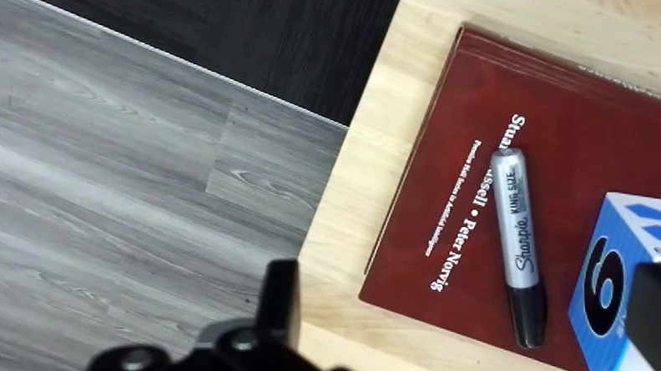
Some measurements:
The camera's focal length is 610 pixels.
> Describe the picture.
A silver and black marker and a blue and white box rest on a dark red book at the corner of a light wooden surface above a grey floor.
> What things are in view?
A dark red book, a Sharpie marker, a blue and white box, a light wooden surface, a grey floor and part of a black gripper.
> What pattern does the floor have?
Grey wood grain
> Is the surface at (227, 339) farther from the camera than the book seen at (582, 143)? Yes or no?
No
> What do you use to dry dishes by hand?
A dish towel
